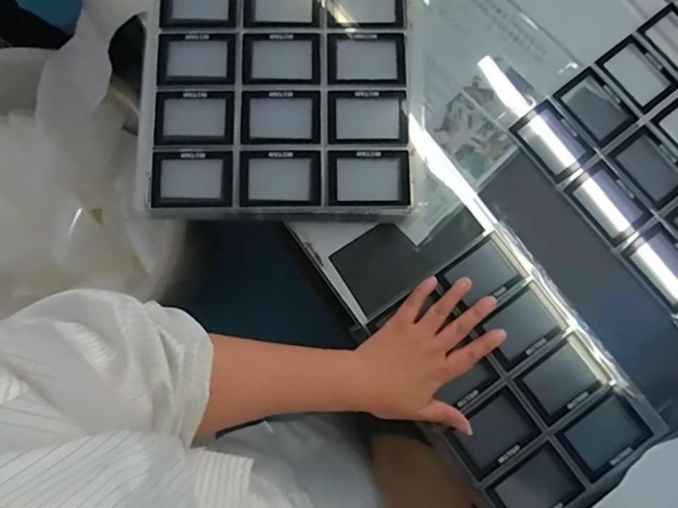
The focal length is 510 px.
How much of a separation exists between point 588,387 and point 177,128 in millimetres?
518

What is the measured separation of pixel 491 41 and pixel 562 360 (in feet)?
1.236

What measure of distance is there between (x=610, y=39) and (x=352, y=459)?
59.9 cm

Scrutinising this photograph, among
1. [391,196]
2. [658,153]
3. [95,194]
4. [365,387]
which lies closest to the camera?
[365,387]

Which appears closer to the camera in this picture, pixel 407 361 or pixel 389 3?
pixel 407 361

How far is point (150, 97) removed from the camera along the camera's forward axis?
1.773 feet

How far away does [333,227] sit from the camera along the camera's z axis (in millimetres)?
584

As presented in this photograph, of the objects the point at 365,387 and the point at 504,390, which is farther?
the point at 504,390

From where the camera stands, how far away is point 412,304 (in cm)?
55.3

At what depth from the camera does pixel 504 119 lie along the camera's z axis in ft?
1.999

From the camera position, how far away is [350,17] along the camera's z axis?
566 millimetres

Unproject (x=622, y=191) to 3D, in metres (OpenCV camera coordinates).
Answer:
(0.320, -0.071, 0.597)

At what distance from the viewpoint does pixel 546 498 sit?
1.781 feet

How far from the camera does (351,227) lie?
586 mm

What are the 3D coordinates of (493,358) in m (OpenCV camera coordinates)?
(0.165, 0.111, 0.562)

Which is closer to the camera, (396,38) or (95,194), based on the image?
(396,38)

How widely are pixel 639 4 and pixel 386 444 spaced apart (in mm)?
709

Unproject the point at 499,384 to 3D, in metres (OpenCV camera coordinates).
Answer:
(0.169, 0.138, 0.557)

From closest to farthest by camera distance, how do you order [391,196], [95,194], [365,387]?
[365,387], [391,196], [95,194]

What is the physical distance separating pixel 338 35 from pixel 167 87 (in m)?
0.196

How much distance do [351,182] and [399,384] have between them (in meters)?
0.210

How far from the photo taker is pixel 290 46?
0.557 metres

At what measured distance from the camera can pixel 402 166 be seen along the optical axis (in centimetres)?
54.4
